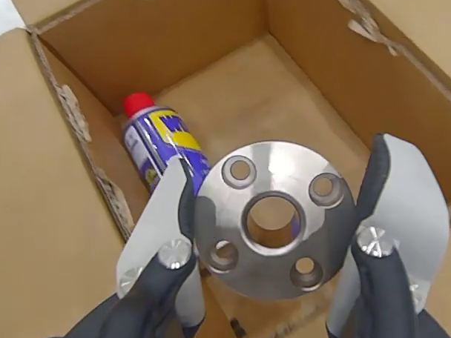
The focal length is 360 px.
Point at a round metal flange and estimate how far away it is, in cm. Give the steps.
Pixel: (258, 260)
Edge pixels: (274, 141), (274, 299)
Span in pixels = 299 − 141 = 158 px
Physical span ≈ 5.2 cm
Depth = focal length × physical span ÷ span in pixels = 360 × 5.2 ÷ 158 = 11.8 cm
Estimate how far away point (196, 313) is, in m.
0.10
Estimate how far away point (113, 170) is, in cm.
26.7
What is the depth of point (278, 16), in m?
0.40
